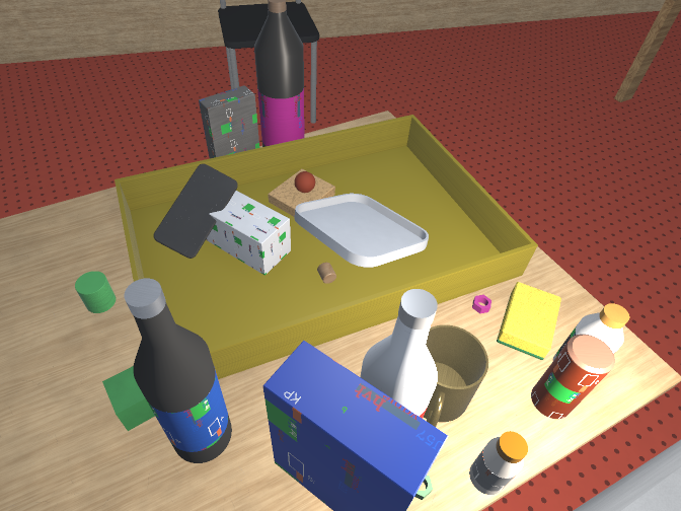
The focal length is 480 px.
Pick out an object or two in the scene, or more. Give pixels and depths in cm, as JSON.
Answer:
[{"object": "mug", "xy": [454, 369], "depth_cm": 69.4}, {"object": "box", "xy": [230, 122], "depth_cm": 85.8}, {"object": "cylinder", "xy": [326, 273], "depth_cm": 77.4}, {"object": "bottle", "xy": [280, 77], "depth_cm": 84.7}]

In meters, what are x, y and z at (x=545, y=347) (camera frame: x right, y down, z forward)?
(0.292, 0.131, 0.697)

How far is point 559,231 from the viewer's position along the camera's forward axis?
2.074m

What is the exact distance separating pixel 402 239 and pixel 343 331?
0.198m

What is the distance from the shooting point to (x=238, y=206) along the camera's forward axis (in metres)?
0.790

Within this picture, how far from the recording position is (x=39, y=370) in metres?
0.662

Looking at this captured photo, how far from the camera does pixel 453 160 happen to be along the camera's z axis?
0.909 meters

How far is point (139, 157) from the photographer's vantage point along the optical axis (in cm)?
227.9

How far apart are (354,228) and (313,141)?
0.746ft

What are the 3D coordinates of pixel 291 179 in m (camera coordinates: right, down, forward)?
(-0.096, -0.146, 0.927)

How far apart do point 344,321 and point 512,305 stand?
0.261m

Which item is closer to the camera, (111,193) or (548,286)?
(548,286)

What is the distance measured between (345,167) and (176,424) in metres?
0.638

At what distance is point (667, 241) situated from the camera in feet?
6.770

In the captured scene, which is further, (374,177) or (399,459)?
(374,177)

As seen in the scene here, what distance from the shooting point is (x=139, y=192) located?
86.0 centimetres

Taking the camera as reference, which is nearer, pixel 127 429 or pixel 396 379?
pixel 396 379

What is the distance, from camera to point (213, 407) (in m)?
0.520
